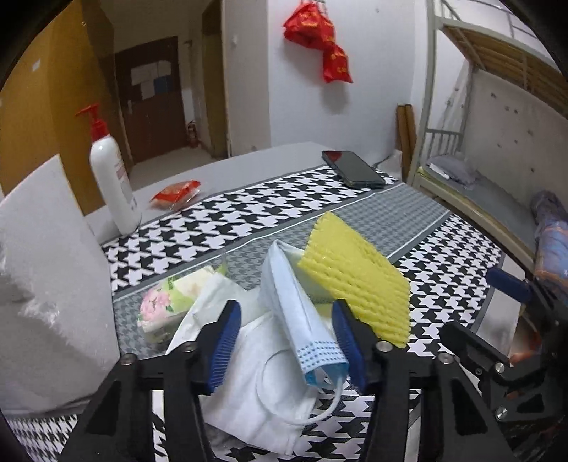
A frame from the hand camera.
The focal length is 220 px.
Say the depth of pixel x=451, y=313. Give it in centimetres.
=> approximately 16.8 centimetres
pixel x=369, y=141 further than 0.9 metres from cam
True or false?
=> true
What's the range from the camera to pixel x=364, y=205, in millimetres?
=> approximately 307 millimetres
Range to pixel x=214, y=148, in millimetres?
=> approximately 2508 millimetres
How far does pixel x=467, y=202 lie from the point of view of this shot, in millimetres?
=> approximately 905 millimetres
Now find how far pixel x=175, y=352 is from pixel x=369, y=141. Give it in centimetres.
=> approximately 204.1 centimetres
